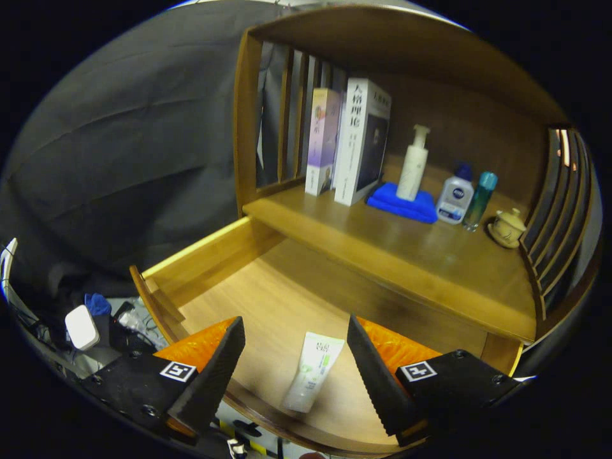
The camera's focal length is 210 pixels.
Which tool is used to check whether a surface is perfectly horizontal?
A spirit level

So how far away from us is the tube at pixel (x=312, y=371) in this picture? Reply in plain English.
The tube at pixel (x=312, y=371) has a depth from the camera of 20.8 centimeters.

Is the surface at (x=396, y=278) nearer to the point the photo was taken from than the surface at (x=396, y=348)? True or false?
False.

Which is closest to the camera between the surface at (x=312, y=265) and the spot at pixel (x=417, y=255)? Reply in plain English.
When the surface at (x=312, y=265) and the spot at pixel (x=417, y=255) are compared by distance to the camera, the closer is the spot at pixel (x=417, y=255).

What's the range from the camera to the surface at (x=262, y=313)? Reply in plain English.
The surface at (x=262, y=313) appears at a camera distance of 29.4 centimeters.

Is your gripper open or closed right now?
It's open

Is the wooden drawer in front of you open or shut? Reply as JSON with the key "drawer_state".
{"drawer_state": "open"}

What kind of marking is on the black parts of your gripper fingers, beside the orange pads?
Black-and-white square markers

